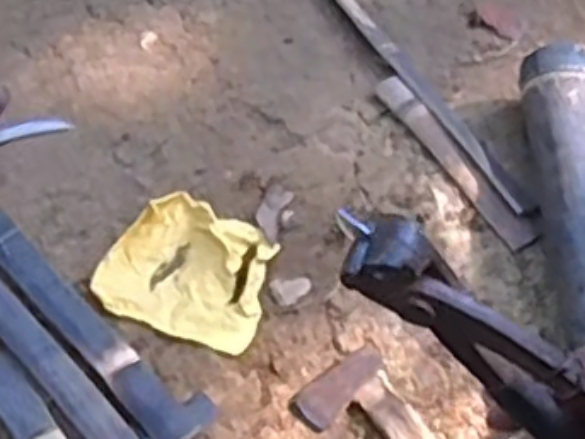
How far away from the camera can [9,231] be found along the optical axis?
1.070m

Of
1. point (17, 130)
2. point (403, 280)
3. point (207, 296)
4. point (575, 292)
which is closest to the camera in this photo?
point (403, 280)

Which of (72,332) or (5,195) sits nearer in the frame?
(72,332)

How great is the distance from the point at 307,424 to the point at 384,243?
662 mm

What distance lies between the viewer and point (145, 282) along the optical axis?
1.030m

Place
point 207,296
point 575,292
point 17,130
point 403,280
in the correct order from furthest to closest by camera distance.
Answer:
point 17,130 > point 207,296 > point 575,292 > point 403,280

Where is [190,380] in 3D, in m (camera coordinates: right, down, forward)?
(-0.098, 0.155, 0.955)

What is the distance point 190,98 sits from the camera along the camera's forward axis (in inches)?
46.48

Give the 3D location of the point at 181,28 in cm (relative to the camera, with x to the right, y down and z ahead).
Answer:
(-14.2, -24.7, 125.1)

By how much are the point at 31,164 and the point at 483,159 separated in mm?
517

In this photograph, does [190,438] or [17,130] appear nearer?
[190,438]

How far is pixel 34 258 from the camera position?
1048 mm

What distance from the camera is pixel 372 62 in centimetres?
118.8

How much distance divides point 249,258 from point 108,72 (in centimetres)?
33.6

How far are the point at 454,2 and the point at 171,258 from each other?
52.2 centimetres

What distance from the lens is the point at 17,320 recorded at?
1.003 meters

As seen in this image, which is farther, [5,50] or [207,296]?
[5,50]

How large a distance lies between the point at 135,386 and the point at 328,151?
34.5cm

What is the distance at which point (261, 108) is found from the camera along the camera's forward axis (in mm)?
1163

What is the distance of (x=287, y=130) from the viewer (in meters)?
1.136

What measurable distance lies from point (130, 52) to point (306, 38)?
0.728 feet

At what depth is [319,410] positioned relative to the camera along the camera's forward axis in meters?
0.934

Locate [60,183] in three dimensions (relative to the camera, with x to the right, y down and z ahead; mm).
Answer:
(-260, -41, 1115)
